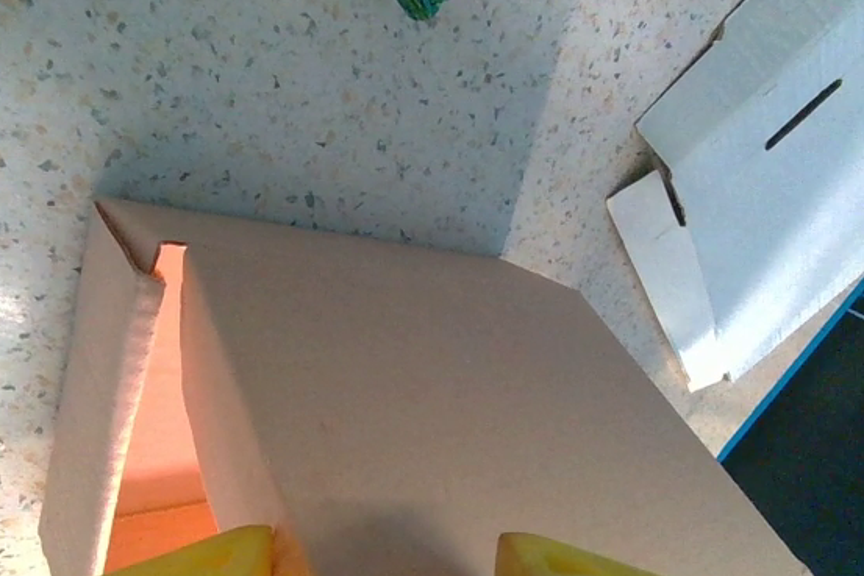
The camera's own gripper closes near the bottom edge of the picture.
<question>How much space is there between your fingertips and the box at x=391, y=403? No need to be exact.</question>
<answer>4 centimetres</answer>
